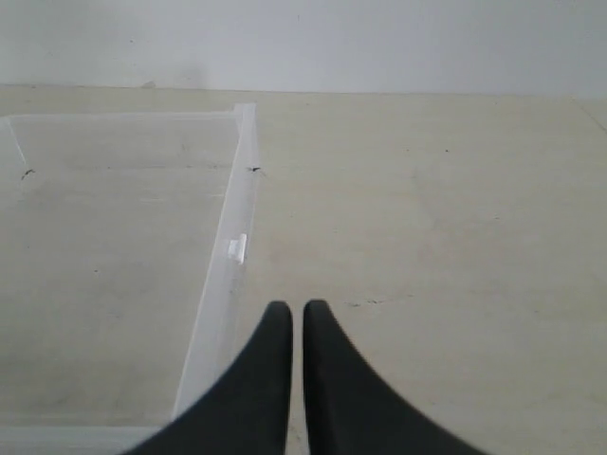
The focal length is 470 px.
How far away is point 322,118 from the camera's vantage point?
599 mm

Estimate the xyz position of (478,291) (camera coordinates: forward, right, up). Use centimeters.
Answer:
(35.3, 13.2, -6.3)

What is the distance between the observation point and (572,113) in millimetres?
624

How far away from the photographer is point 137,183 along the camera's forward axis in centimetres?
45.7

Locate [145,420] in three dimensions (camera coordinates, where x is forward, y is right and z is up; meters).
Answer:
(0.264, -0.088, -0.120)

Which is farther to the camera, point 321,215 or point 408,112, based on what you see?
point 408,112

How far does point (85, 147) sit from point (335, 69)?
34.6 centimetres

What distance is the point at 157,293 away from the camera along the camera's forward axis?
34.2 centimetres

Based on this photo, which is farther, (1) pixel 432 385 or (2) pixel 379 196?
(2) pixel 379 196

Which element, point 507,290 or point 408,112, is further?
point 408,112

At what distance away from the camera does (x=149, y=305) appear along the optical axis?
332mm

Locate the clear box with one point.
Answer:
[226, 274]

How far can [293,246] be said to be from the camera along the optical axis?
0.391 m

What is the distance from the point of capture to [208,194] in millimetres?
444

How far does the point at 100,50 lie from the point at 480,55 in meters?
0.514

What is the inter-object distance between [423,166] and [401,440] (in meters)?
0.463

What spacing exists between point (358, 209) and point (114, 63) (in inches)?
16.76

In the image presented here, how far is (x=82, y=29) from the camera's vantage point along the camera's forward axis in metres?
0.620
